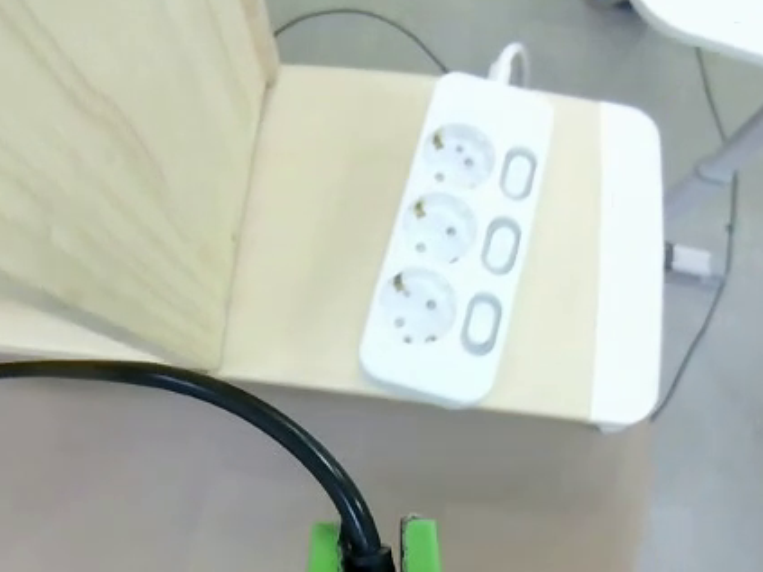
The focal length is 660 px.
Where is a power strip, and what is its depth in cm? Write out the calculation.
Location: (459, 264)
Edges: (395, 221), (525, 255)
Size in the image = sqrt((525 - 395)**2 + (255 - 221)**2) = 134 px
Actual size ~ 6.8 cm
Distance = focal length * actual size / size in the image = 660 * 6.8 / 134 = 33.5 cm
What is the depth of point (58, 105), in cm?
14.6
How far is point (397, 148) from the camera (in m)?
0.37
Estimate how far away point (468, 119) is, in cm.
33.0
